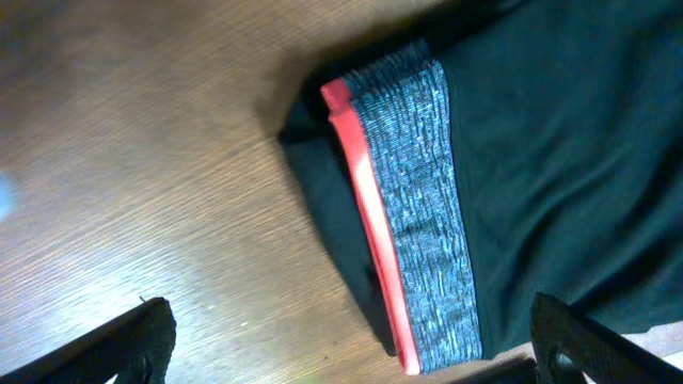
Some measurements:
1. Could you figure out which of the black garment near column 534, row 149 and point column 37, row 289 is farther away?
Point column 37, row 289.
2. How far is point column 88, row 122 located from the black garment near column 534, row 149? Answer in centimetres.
Approx. 20.9 centimetres.
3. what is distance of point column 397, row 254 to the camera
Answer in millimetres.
Approx. 174 millimetres.
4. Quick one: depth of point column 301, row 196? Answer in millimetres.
Approx. 187 millimetres.
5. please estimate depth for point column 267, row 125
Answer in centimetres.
Approx. 16.9 centimetres.
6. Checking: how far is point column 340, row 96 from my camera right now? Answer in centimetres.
Approx. 13.8 centimetres.
